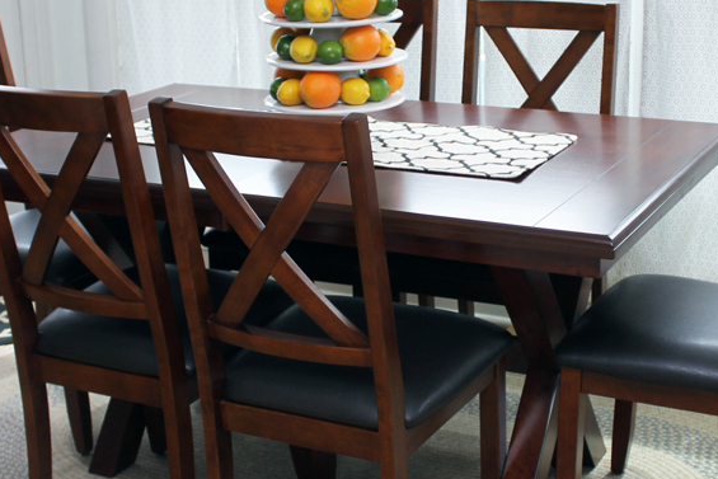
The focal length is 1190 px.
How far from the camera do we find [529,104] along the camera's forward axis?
3.00 metres

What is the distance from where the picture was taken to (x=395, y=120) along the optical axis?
277 cm

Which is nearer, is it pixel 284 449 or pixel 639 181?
pixel 639 181

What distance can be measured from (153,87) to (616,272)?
5.41ft

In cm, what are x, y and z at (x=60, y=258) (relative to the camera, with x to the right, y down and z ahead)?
(-70, 4, 282)

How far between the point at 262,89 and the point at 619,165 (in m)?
1.41

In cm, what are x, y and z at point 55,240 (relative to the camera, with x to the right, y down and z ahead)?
(-55, 0, 218)

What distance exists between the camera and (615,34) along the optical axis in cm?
289

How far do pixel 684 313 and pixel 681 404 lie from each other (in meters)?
0.22

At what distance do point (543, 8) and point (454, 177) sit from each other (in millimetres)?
946

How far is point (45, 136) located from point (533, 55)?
1354mm

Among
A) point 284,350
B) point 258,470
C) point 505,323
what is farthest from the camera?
point 505,323

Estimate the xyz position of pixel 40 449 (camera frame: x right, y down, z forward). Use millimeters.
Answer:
(-633, 416, 2408)

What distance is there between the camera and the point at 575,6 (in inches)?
116

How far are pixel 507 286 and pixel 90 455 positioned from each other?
1.17 m

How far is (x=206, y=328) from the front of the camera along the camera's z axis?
2072 mm

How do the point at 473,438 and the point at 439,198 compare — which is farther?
the point at 473,438

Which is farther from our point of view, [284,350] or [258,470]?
[258,470]

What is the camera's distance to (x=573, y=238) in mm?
1869

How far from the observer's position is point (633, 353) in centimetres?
212

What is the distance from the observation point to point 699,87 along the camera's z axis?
10.3 feet

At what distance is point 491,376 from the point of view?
2251 mm

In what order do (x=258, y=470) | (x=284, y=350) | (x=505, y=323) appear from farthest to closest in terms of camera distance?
(x=505, y=323) > (x=258, y=470) > (x=284, y=350)
